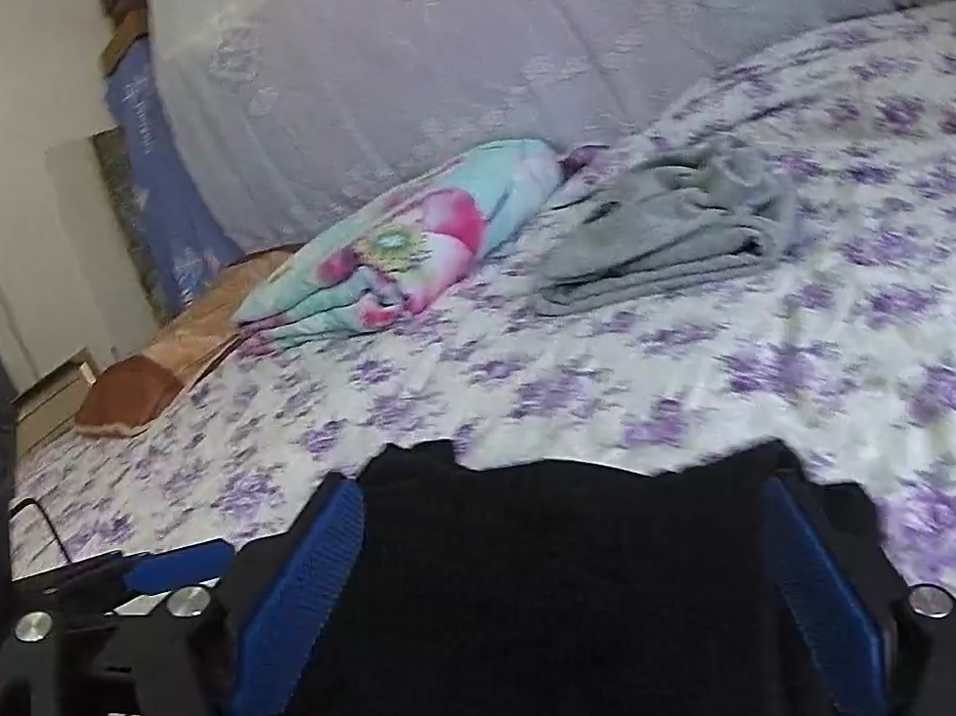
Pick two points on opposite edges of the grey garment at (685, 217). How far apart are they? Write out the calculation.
Actual size ≈ 25.0 cm
Opposite edges: (550, 251), (794, 191)
Size in the image = sqrt((794 - 550)^2 + (251 - 191)^2) = 251 px
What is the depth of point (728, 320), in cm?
41.4
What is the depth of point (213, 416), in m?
0.65
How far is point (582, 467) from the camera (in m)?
0.30
